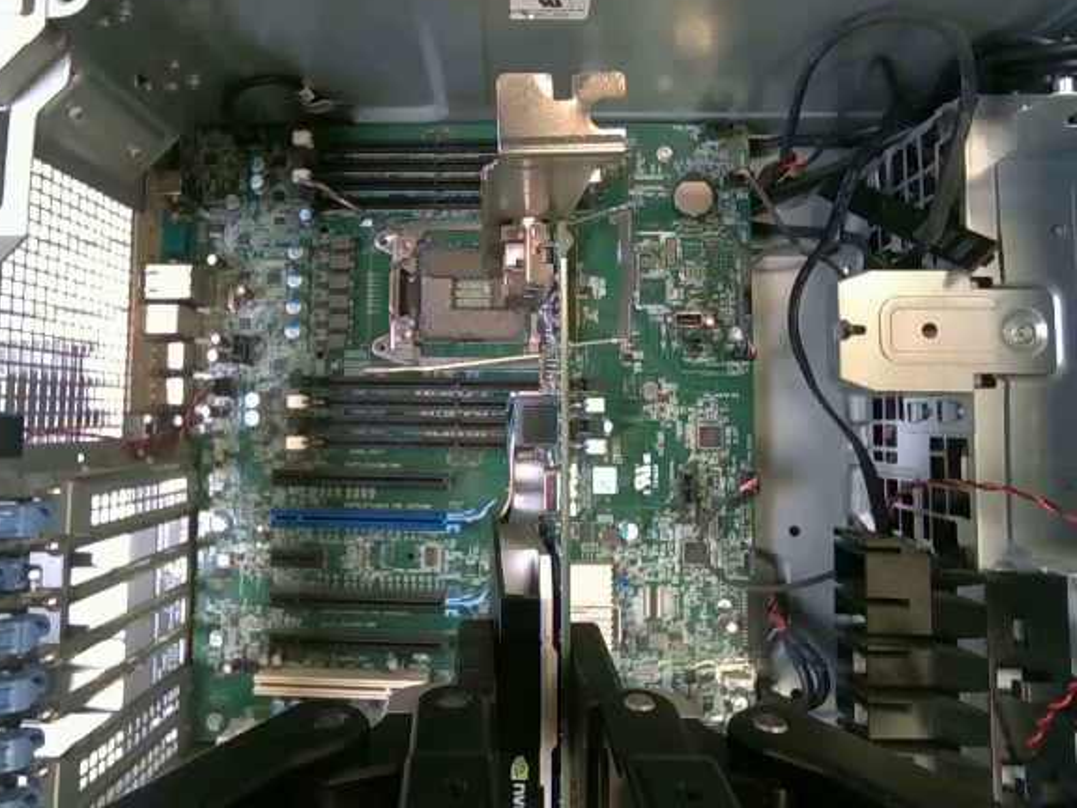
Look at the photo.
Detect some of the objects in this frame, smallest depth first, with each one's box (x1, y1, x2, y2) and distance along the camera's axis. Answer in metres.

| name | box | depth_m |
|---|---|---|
| black cable | [787, 166, 892, 535] | 0.324 |
| black cable | [221, 73, 305, 125] | 0.348 |
| red wire | [24, 391, 204, 460] | 0.353 |
| green motherboard | [163, 123, 754, 743] | 0.377 |

